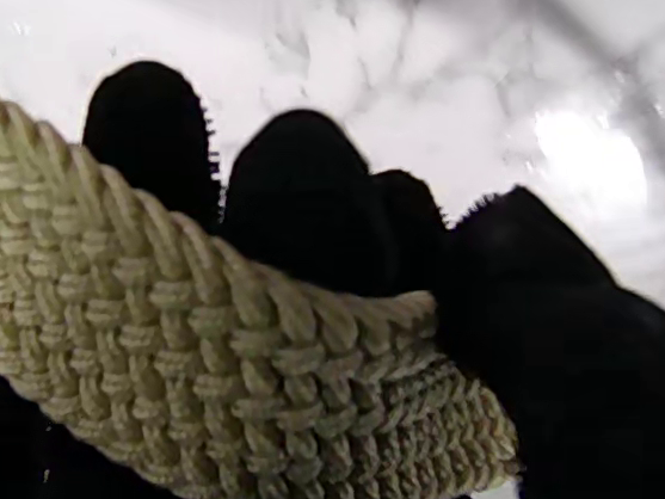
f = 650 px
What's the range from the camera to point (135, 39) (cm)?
17.8 centimetres
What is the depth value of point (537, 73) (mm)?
212 millimetres
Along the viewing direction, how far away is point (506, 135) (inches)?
9.7 inches
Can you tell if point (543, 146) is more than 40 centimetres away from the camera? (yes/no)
No
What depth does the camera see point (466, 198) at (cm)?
29.7 centimetres
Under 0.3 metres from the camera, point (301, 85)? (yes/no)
Yes
